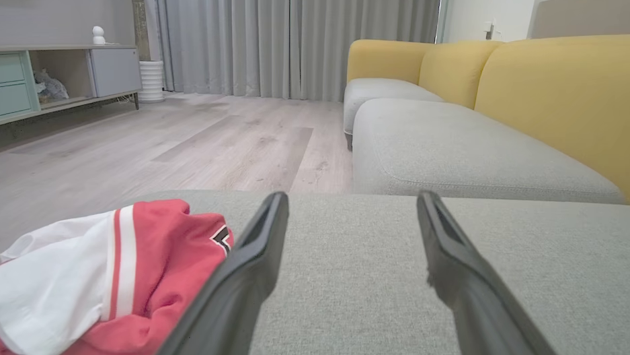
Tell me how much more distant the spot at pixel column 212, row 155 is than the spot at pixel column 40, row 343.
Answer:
1.61 m
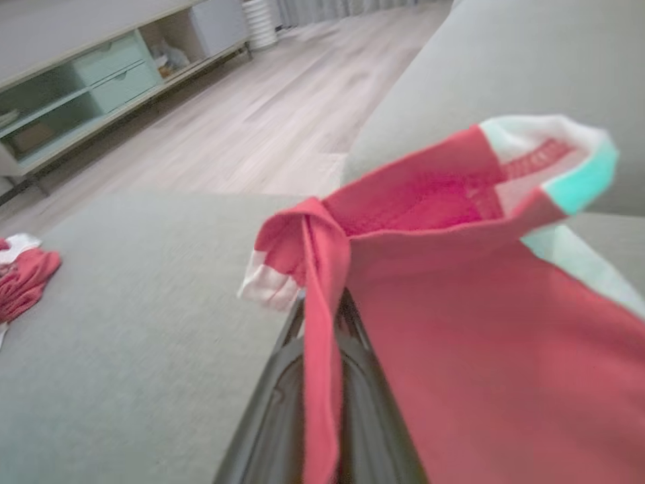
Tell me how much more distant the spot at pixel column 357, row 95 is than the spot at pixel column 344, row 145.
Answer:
0.34 m
